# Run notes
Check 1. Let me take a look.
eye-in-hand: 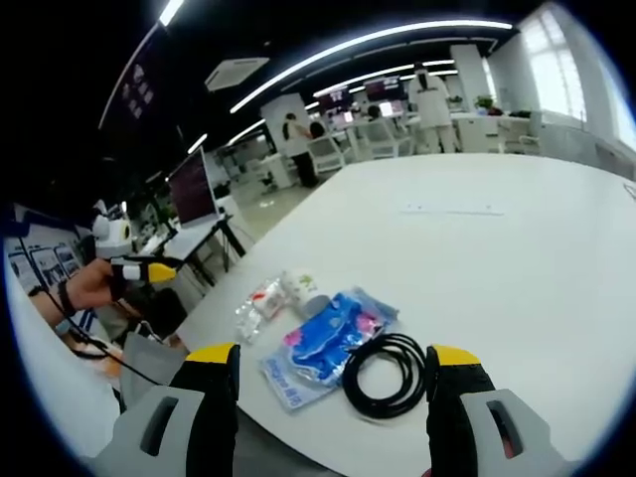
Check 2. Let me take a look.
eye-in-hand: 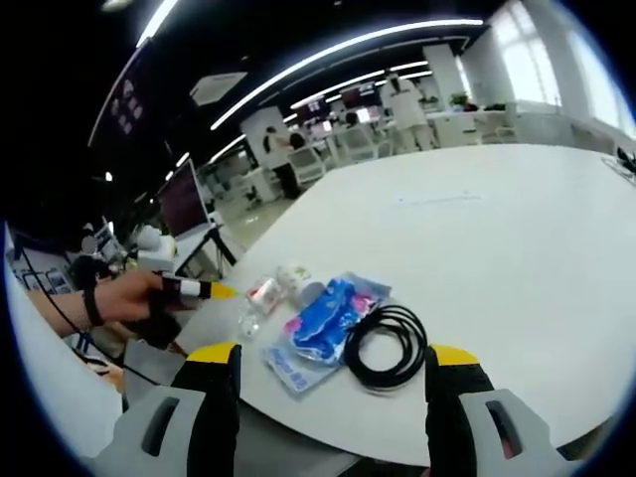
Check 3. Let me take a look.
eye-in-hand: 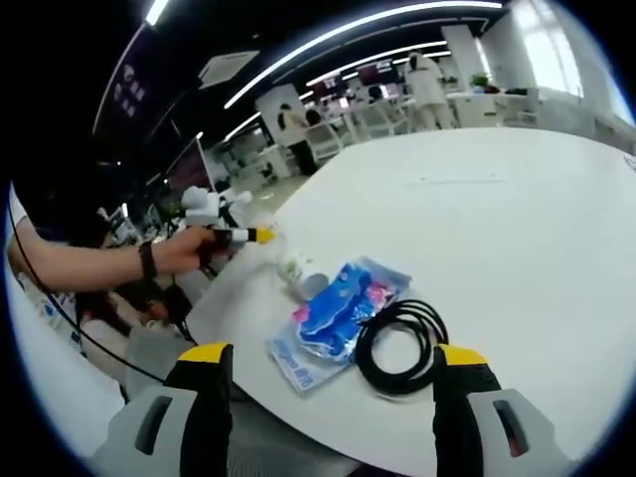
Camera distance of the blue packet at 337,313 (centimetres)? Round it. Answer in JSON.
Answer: {"answer_cm": 26}
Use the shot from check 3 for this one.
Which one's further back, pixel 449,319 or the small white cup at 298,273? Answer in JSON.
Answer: {"answer": "small white cup at 298,273"}
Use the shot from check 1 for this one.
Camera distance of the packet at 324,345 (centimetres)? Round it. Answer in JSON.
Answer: {"answer_cm": 27}
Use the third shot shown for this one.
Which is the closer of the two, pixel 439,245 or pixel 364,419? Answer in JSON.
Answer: {"answer": "pixel 364,419"}
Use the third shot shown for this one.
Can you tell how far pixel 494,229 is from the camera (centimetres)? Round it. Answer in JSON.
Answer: {"answer_cm": 29}
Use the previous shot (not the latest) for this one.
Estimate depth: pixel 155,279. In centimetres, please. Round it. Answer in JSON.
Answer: {"answer_cm": 24}
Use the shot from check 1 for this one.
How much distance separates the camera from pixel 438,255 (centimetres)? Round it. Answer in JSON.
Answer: {"answer_cm": 37}
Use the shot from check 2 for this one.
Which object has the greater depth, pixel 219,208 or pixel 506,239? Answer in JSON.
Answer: {"answer": "pixel 219,208"}
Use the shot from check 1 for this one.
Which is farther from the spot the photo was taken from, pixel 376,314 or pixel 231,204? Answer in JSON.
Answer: {"answer": "pixel 231,204"}
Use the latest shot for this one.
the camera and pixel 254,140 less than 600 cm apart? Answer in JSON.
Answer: {"answer": true}
